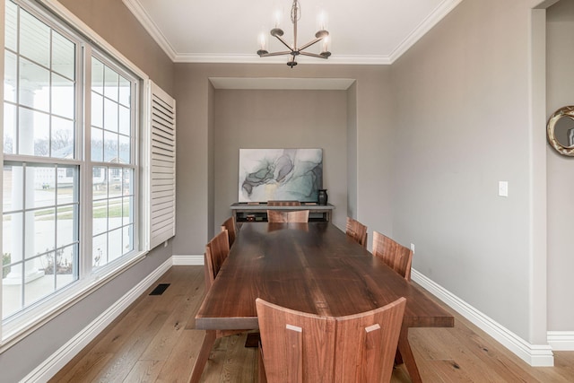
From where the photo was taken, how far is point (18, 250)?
1.61 meters

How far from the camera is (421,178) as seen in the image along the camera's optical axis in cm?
322

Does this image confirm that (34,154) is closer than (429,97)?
Yes

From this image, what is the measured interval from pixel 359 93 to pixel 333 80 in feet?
1.36

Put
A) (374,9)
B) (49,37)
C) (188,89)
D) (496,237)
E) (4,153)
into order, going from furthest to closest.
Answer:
(188,89), (374,9), (496,237), (49,37), (4,153)

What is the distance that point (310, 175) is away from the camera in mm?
4457

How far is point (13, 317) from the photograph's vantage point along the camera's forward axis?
153cm

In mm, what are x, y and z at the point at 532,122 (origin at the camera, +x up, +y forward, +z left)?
(456, 1867, -1619)

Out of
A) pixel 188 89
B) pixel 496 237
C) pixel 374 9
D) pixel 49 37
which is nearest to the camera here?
pixel 49 37

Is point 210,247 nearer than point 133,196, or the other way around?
point 210,247

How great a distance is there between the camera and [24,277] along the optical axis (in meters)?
1.65

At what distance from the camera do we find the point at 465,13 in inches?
97.3

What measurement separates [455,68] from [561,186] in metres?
1.32

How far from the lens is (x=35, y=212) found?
1731mm

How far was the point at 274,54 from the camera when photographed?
2.13 m

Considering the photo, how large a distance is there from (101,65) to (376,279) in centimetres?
270

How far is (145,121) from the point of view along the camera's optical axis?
3.04m

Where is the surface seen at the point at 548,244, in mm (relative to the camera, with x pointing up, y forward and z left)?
(-363, 1943, -1795)

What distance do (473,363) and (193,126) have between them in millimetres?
3864

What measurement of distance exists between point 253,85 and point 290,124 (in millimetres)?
804

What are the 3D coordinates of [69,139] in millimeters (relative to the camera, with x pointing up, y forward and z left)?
(370, 2012, 1546)

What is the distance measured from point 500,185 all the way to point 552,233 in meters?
0.44

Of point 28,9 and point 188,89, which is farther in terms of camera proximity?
point 188,89
